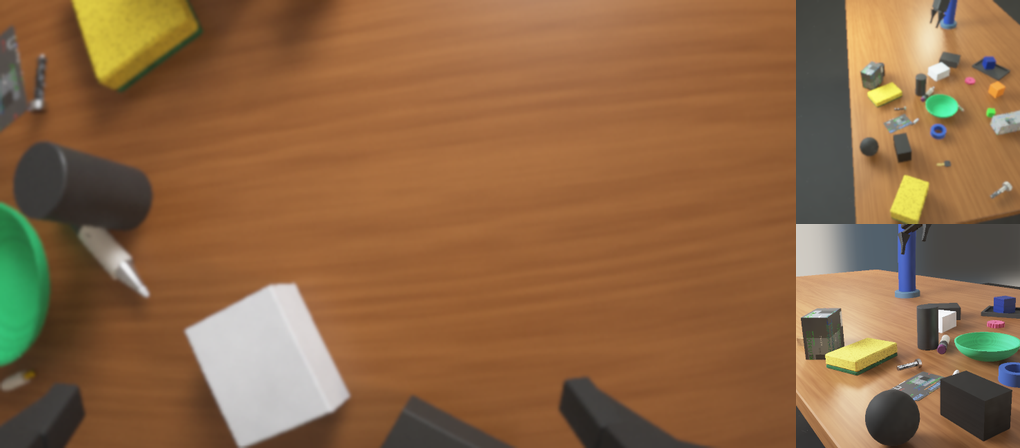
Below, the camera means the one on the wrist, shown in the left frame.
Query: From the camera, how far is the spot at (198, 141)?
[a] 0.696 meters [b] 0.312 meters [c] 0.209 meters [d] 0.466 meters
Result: b
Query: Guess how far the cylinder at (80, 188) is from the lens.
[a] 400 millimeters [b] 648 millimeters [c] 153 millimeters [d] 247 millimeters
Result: d
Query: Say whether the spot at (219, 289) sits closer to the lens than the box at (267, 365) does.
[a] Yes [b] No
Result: b
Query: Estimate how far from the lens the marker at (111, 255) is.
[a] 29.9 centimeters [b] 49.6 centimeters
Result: a
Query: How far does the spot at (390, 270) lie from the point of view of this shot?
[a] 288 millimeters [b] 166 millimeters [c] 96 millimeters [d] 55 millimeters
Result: a
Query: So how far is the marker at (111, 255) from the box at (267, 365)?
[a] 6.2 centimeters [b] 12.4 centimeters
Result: b
